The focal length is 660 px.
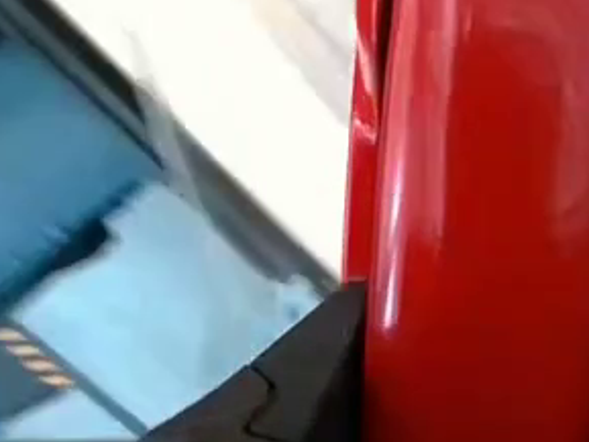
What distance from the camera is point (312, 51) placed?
0.873 ft

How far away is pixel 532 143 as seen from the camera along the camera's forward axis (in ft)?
0.230

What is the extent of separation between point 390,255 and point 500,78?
0.024 metres

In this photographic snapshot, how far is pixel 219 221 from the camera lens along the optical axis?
0.331 m

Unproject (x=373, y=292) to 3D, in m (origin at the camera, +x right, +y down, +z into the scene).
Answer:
(0.010, 0.009, 0.080)

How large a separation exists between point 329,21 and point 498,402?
0.680 feet

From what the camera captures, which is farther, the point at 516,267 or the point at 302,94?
the point at 302,94

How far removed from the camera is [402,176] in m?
0.075

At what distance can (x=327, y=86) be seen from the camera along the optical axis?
0.272m

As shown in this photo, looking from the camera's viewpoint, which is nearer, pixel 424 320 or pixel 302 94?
pixel 424 320

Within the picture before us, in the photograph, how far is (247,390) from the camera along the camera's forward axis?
0.229 ft

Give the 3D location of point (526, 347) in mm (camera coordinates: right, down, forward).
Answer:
(27, 15, 73)

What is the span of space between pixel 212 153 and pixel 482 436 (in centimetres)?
25.5

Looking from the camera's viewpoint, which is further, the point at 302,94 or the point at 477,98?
the point at 302,94

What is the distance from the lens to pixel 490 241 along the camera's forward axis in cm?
7.2

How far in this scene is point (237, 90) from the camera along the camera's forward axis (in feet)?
0.956

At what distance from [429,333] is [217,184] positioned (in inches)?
10.00

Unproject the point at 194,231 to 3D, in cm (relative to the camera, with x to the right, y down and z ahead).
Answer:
(-4.8, 0.5, 34.5)

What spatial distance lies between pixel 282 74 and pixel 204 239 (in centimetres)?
10.4

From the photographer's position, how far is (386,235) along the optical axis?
3.05 inches

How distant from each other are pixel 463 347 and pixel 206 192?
0.850 ft
